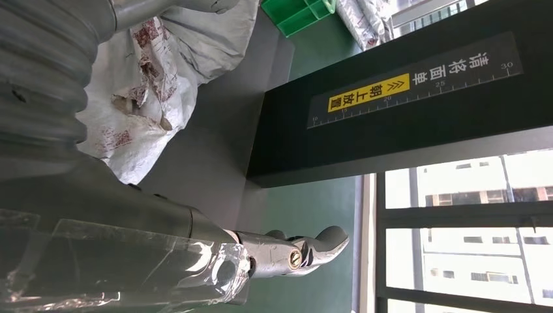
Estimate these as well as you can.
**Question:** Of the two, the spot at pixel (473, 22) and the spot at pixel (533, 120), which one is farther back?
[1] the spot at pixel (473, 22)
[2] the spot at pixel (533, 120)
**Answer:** [1] the spot at pixel (473, 22)

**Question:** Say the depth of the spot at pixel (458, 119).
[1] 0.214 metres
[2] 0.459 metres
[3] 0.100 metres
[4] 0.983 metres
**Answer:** [1] 0.214 metres

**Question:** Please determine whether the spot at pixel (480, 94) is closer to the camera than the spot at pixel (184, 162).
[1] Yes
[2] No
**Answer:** [1] Yes

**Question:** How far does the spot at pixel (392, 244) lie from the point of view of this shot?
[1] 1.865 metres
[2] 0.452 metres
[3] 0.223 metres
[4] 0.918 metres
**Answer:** [1] 1.865 metres

